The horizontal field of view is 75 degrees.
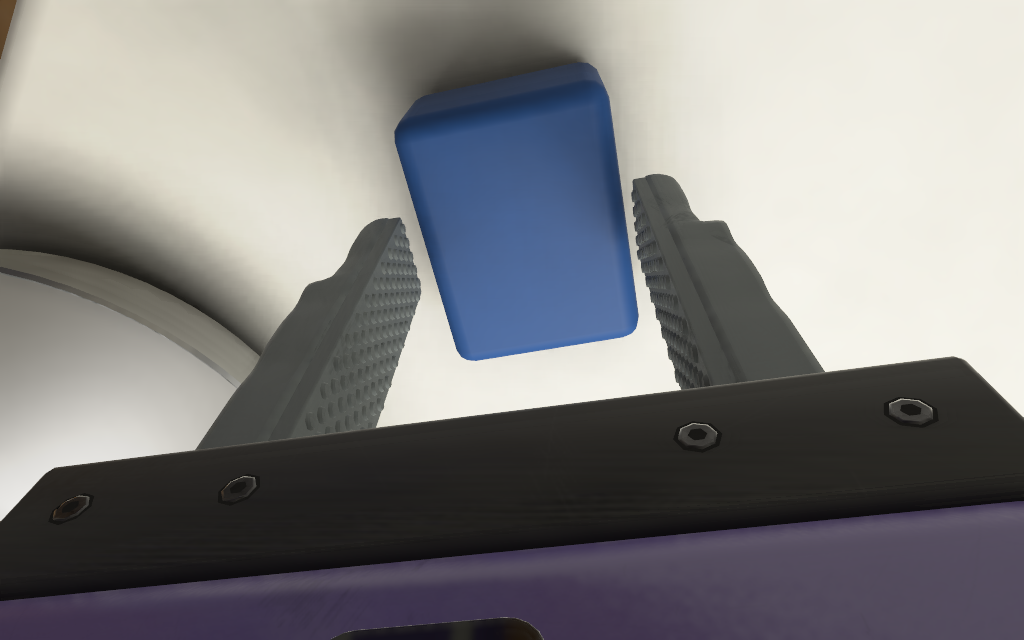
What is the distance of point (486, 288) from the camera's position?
0.656ft

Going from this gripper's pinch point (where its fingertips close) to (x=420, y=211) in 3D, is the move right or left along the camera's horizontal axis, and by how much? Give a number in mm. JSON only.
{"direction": "left", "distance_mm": 29}

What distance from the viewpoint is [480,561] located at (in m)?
0.059

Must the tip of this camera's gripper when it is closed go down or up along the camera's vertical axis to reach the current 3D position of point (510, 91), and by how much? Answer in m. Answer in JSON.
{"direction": "up", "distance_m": 0.040}

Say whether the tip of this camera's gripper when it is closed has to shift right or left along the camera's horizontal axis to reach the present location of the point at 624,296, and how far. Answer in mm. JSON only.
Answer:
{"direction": "right", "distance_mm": 31}

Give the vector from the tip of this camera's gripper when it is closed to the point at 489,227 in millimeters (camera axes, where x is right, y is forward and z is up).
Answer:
(-9, 6, 4)

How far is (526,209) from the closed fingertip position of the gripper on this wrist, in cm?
0.9

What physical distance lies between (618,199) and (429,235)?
0.055 meters

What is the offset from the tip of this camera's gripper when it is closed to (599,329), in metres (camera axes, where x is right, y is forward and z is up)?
(0.024, 0.021, -0.026)

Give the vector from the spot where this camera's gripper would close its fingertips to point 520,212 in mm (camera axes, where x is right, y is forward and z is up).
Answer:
(0, 3, 8)

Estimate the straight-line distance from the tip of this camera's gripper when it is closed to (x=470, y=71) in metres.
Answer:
0.062

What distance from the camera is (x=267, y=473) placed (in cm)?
7.6

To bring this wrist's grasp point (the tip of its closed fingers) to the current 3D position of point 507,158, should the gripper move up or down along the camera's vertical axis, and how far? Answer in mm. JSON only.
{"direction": "up", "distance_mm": 21}

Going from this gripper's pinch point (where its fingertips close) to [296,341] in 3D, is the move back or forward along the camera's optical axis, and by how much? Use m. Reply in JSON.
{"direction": "back", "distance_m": 0.058}

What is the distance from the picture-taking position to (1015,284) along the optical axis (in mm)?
237

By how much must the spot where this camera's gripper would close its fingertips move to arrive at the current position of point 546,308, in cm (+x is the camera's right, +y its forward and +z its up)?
(0.8, 1.8, -1.9)

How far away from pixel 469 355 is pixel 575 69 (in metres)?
0.092

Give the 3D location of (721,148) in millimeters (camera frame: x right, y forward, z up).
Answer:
(68, 216, 56)

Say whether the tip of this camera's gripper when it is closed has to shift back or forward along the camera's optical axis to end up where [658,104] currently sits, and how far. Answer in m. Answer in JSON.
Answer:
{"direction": "forward", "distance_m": 0.026}

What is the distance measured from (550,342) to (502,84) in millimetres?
79
